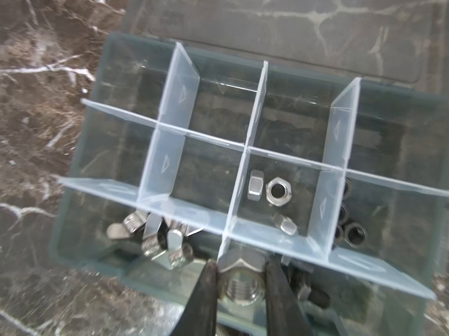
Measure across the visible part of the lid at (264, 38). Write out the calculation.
Real size ≈ 27.4 cm
Opposite edges: (169, 38), (431, 38)
Size in pixels = 431 − 169 = 262 px
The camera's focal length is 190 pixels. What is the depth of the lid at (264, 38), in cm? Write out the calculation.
Depth = focal length × real size ÷ size in pixels = 190 × 27.4 ÷ 262 = 19.9 cm
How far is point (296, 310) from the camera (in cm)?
6.4
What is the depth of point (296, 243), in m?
0.16
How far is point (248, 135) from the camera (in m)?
0.15
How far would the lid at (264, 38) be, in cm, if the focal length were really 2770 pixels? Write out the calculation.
Depth = focal length × real size ÷ size in pixels = 2770 × 27.4 ÷ 262 = 289.7 cm
